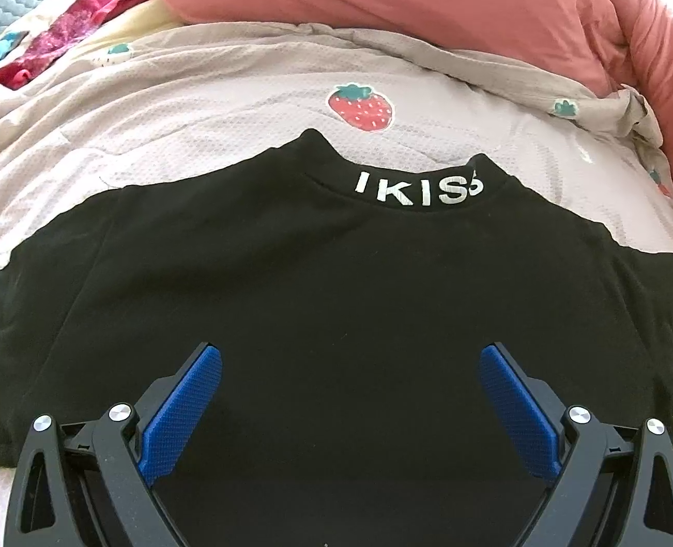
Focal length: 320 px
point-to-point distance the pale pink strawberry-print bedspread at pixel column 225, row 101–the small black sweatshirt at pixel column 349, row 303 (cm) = 20.7
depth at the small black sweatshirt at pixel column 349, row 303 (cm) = 15.1
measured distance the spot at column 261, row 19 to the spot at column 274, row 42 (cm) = 5.4
